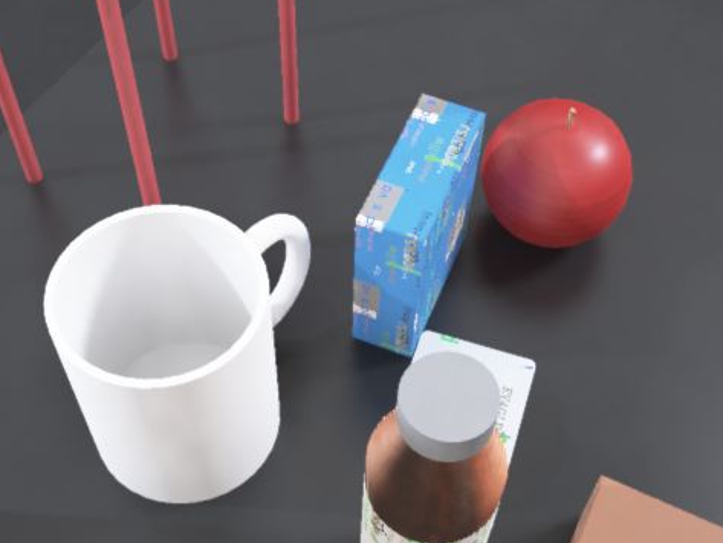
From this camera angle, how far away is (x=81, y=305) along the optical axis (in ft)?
1.351

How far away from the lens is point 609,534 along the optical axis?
1.288 ft

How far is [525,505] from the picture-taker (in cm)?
44.1

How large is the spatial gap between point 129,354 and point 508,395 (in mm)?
167

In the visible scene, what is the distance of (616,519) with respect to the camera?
39.6 cm

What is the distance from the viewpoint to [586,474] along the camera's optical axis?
450 millimetres

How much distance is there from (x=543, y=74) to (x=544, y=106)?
0.349 feet

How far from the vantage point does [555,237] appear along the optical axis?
48.8cm

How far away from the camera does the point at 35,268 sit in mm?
505

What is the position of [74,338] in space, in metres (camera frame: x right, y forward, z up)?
(-0.109, 0.409, -0.026)

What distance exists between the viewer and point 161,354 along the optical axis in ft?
1.559

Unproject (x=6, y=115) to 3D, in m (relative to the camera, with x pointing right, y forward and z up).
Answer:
(-0.162, 0.497, 0.071)

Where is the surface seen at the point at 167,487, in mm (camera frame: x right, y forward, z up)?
(-77, 426, -86)

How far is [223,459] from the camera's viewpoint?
418 mm
